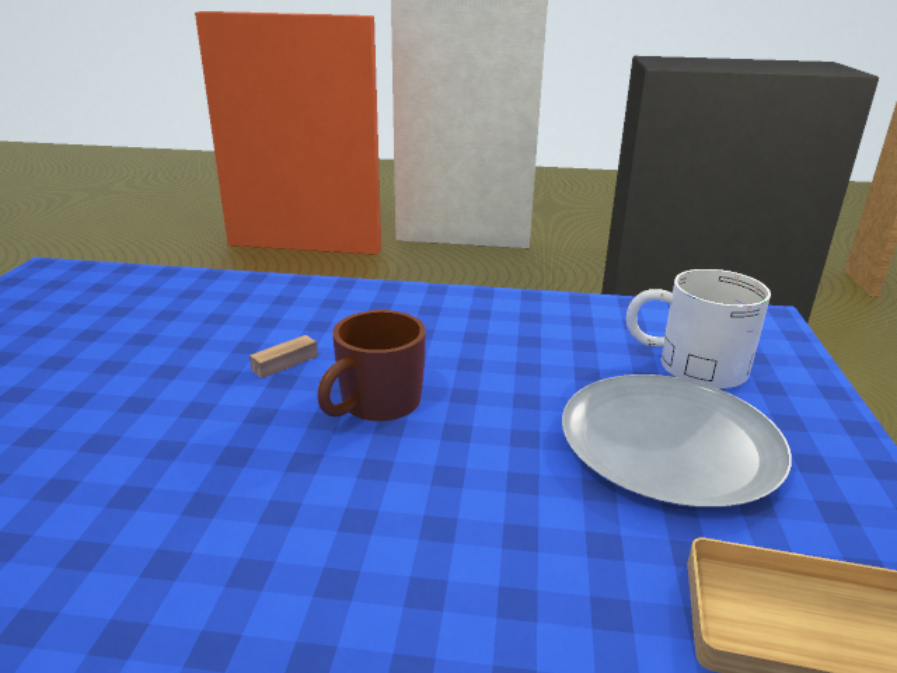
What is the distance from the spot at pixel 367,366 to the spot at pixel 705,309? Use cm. 29.8
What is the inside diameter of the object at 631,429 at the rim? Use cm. 17.2
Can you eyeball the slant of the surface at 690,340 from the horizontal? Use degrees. 90
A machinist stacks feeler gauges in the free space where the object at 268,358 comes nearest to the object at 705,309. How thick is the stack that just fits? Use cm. 29.8
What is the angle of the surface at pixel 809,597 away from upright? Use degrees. 90
